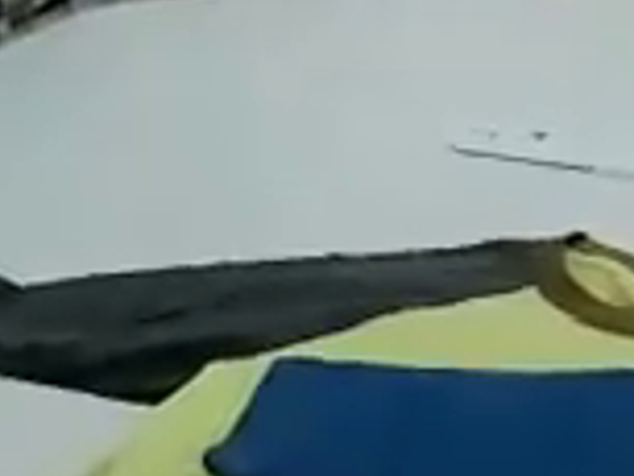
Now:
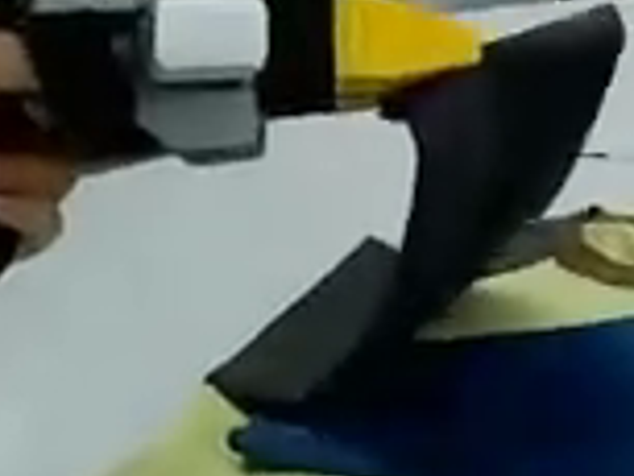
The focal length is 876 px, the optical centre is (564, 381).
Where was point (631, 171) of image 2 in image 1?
[616, 190]
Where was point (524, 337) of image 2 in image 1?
[505, 377]
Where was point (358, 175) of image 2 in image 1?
[334, 155]
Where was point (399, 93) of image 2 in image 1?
moved
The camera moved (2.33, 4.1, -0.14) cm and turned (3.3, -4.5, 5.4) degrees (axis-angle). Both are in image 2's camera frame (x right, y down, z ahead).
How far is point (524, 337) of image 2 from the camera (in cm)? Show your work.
Match in image 1: (505, 377)
Lens distortion: small
With the camera's turn undone = (505, 377) rotated by (-3.3, 4.5, -5.4) degrees = (576, 430)
Shift in y = 430 - 337 = 93 px
Pixels from centre = 430 - 381 = 49 px
Depth = (focal length × move down - pixels from centre × move ahead) / shift = (876 × 4.1 - 49 × (-0.14)) / 93 = (3591.6 - (-6.86)) / 93 = 3598.46 / 93 = 38.7 cm
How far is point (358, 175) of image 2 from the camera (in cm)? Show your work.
Match in image 1: (334, 155)
Lens distortion: too large to triangulate
Depth ≈ 66.5 cm
